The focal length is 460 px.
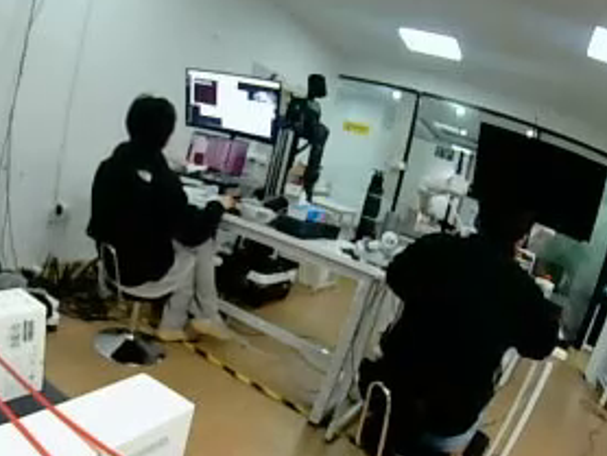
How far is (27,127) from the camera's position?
2.396 metres

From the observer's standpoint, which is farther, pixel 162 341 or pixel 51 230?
pixel 51 230

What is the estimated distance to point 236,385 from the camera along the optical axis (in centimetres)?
208.0

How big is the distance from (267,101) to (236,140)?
0.329m

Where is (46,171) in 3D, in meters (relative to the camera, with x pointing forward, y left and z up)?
(2.611, 1.609, 0.409)

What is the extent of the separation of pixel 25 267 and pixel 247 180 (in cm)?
157.8

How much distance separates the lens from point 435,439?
1217 millimetres

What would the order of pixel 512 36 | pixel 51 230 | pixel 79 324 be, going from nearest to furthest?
pixel 79 324, pixel 51 230, pixel 512 36

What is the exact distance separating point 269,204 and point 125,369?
40.21 inches

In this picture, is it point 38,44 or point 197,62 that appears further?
point 197,62

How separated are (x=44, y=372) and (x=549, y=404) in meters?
3.332

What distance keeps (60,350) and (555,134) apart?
18.987 feet

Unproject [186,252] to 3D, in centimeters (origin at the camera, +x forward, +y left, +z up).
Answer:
(208.8, 54.1, -10.9)

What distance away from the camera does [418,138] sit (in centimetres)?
582.8

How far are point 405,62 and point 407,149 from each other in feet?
3.687

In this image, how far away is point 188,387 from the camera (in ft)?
6.356

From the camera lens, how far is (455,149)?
5664 mm

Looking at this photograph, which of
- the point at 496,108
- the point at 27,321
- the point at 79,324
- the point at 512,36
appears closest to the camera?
the point at 27,321

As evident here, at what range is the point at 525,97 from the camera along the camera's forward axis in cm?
508.0

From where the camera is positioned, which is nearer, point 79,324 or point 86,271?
point 79,324

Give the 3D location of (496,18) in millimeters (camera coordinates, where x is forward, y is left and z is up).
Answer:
(3280, -1676, 1717)

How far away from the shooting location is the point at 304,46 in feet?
17.451

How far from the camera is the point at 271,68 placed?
4.778 m
